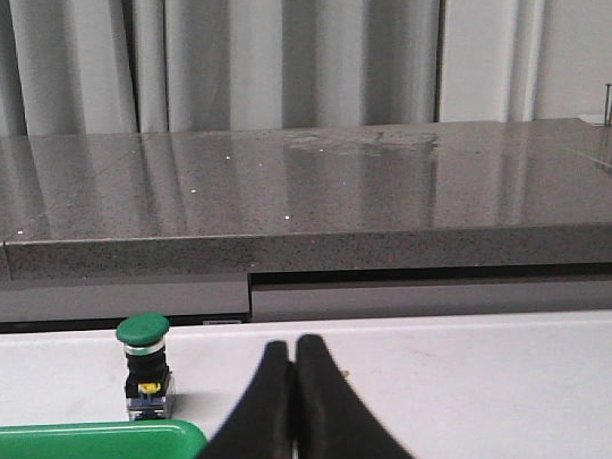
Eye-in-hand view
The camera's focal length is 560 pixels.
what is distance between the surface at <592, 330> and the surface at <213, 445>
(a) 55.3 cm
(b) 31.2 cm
a
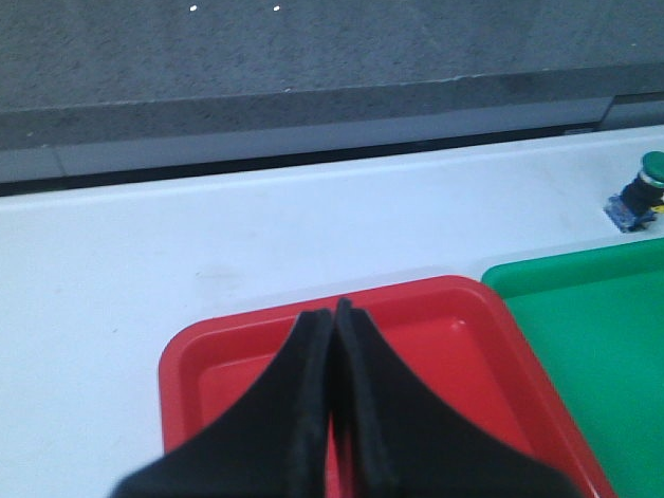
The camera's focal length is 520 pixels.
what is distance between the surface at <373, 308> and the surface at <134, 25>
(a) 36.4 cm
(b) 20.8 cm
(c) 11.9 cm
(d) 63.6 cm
a
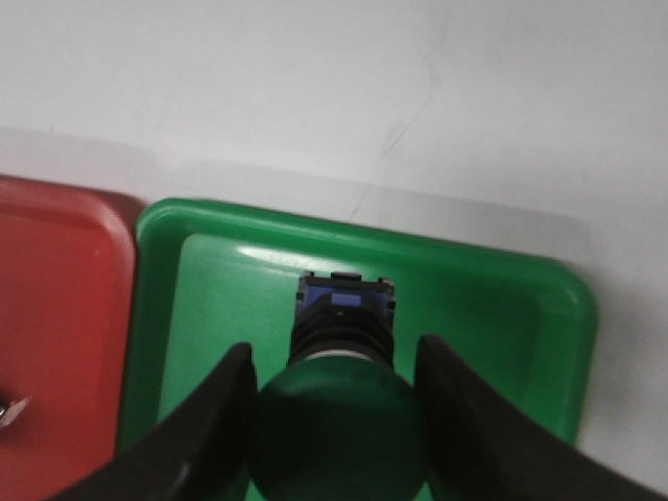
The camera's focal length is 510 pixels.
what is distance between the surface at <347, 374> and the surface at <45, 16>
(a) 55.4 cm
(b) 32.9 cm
b
